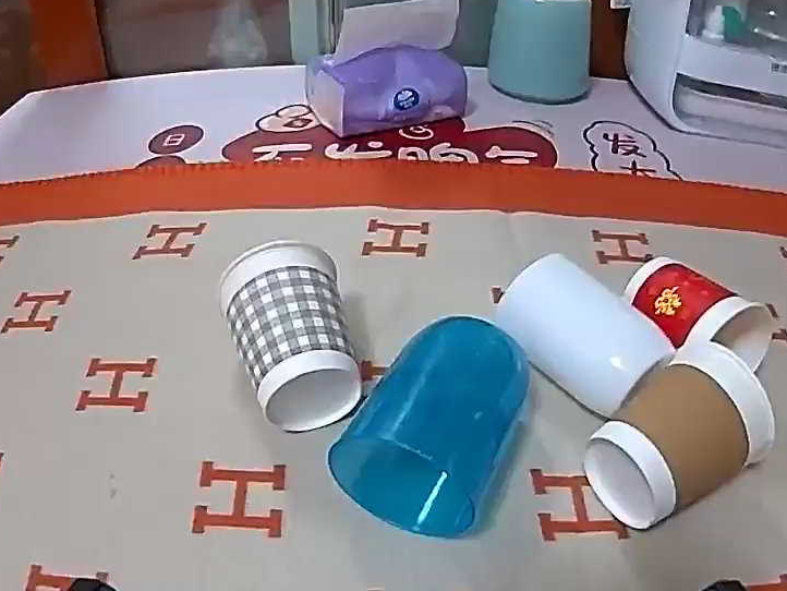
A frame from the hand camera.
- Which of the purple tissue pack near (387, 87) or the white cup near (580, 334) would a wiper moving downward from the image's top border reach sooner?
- The purple tissue pack.
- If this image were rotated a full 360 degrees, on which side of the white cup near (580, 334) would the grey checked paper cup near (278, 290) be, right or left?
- Left.
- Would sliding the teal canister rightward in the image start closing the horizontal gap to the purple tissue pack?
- No.
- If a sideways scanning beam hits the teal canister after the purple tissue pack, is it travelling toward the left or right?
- Right.
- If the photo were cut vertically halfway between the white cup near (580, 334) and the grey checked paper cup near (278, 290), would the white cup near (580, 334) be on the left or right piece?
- Right.
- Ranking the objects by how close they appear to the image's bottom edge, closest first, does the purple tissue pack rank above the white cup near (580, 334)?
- No.
